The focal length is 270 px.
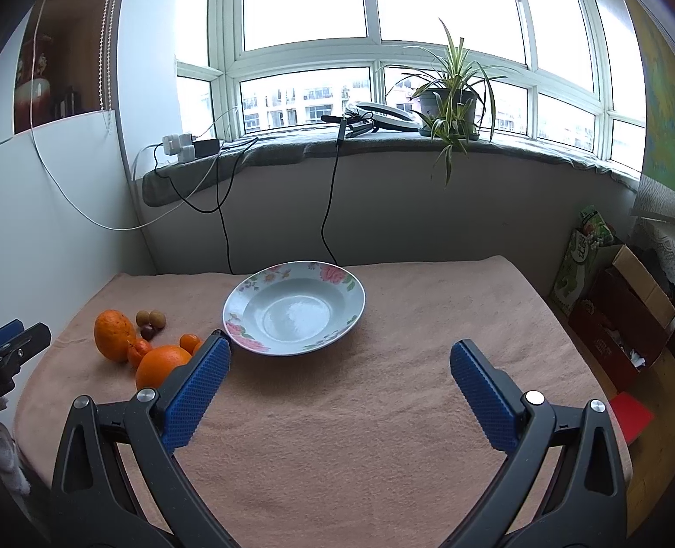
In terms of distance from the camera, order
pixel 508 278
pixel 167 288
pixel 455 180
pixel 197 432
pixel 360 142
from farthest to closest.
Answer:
pixel 455 180
pixel 360 142
pixel 167 288
pixel 508 278
pixel 197 432

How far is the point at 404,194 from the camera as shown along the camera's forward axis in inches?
19.99

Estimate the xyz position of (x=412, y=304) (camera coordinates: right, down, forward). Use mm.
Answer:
(100, 41, 345)

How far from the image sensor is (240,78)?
94.6 centimetres

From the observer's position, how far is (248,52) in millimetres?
853

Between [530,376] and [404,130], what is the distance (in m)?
0.69

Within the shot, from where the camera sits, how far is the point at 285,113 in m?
1.10

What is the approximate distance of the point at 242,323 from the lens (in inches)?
12.14

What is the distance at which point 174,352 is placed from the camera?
0.744 ft

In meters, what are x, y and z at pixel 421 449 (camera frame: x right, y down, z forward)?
(0.070, 0.148, 0.180)

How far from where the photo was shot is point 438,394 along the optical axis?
22.4 cm

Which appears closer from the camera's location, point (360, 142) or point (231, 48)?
point (360, 142)

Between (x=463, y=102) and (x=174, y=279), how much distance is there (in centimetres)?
63.6

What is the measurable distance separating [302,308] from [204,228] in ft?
1.16

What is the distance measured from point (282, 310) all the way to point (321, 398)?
0.14 meters

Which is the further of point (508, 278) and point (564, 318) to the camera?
point (564, 318)

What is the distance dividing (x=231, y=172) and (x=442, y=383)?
1.671 ft

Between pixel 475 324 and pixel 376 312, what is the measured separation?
0.13 m

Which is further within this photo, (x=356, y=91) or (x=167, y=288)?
(x=356, y=91)

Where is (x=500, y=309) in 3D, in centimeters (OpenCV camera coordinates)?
(22.2, 5.0, 31.2)

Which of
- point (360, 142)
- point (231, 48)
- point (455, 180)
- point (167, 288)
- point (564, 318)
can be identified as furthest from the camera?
point (231, 48)

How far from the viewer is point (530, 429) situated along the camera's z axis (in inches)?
1.93

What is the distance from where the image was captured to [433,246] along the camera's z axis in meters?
0.57
